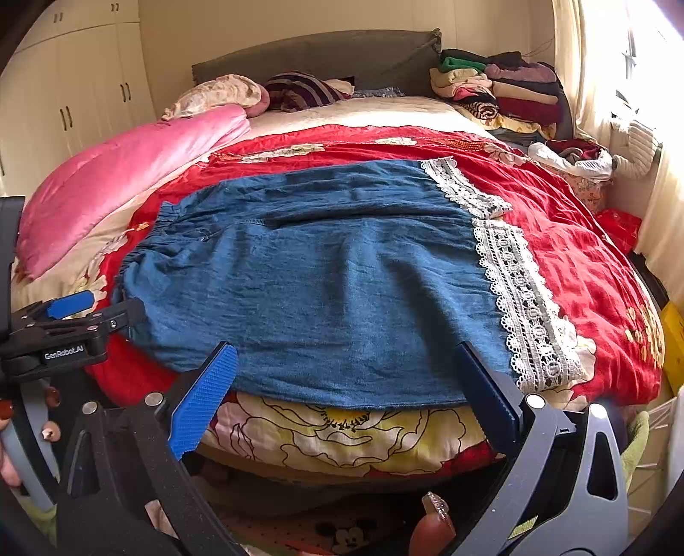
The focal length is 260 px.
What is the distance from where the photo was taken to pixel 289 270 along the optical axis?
25.0 cm

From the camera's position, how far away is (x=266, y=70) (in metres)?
1.64

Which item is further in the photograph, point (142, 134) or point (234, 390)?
point (142, 134)

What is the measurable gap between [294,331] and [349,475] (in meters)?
0.13

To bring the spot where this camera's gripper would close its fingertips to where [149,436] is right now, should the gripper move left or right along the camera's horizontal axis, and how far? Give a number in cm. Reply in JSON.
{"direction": "left", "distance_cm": 5.4}

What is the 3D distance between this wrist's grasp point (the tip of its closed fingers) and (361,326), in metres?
0.07

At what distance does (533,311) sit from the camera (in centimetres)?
18.5

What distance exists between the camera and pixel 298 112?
126.8 cm

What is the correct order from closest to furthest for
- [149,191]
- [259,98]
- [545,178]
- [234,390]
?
1. [234,390]
2. [545,178]
3. [149,191]
4. [259,98]

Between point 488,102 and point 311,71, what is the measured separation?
1.35m

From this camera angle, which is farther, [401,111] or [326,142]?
[401,111]

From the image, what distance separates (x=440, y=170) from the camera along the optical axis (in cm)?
41.7

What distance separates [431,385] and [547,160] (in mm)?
1531

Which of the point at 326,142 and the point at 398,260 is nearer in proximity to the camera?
the point at 398,260

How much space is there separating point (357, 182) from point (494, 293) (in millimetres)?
255

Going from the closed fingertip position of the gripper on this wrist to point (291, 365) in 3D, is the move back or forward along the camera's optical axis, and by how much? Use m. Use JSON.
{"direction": "forward", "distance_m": 0.056}

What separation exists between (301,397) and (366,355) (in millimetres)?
56

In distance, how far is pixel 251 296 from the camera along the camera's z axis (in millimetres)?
235

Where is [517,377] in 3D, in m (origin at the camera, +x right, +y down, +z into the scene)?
(0.129, 0.076, 0.151)

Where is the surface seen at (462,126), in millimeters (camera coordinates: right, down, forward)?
(429, -519, 759)

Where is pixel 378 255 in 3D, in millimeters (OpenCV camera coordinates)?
(36, -17, 257)

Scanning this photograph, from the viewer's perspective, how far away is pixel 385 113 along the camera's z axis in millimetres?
971

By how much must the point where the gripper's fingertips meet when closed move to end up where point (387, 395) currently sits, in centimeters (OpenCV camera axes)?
(3.1, 5.0, 4.0)

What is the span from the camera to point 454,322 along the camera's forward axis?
186 mm

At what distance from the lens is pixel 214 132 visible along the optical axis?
0.81m

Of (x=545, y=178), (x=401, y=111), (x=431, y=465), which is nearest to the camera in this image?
(x=431, y=465)

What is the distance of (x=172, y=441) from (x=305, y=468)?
0.505ft
